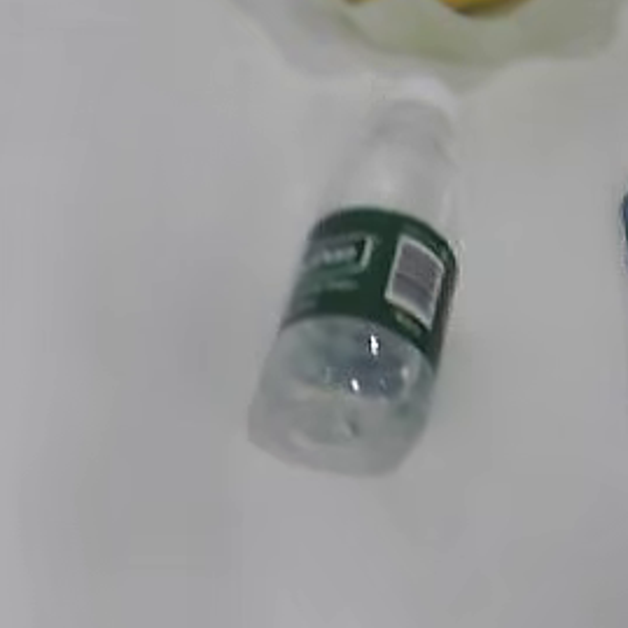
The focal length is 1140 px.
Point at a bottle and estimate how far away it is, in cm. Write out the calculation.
Pixel: (344, 395)
Endpoints: (305, 252), (452, 301)
Size in the image = sqrt((452 - 305)^2 + (301 - 252)^2) = 155 px
Real size: about 5.4 cm
Distance = focal length * real size / size in the image = 1140 * 5.4 / 155 = 39.7 cm
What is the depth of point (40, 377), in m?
0.436
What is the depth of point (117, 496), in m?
0.403
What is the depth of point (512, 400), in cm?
42.6
